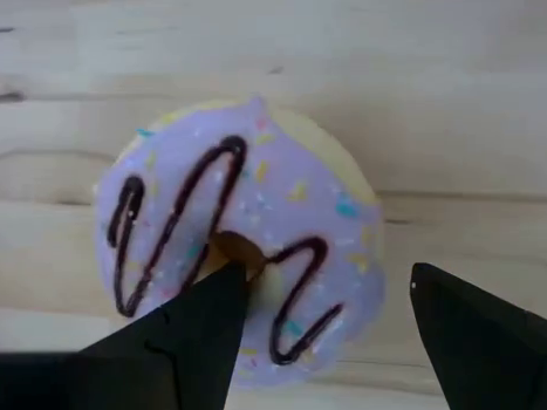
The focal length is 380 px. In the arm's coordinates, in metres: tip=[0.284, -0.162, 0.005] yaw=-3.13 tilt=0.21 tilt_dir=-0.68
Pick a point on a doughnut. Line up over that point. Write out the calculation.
Doughnut: pixel (232, 183)
Going straight down, the gripper lands at: (331, 277)
Offset right in the picture ≈ -0.024 m
Offset up in the picture ≈ 0.028 m
Picture right, in the arm's axes = (cos(yaw), sin(yaw)) = (cos(-3.13), sin(-3.13)) = (-1.000, -0.012)
Picture up, in the arm's axes = (-sin(yaw), cos(yaw)) = (0.012, -1.000)
Move = offset right × picture right + offset up × picture up = -0.024 × (-1.000, -0.012) + 0.028 × (0.012, -1.000) = (0.024, -0.028) m
Goal = tip + move = (0.284, -0.162) + (0.024, -0.028) = (0.308, -0.190) m
Length of the move = √(0.024² + (-0.028)²) = 0.037 m
Already lined up (within 0.02 m)? 0.037 ≥ 0.02, so no
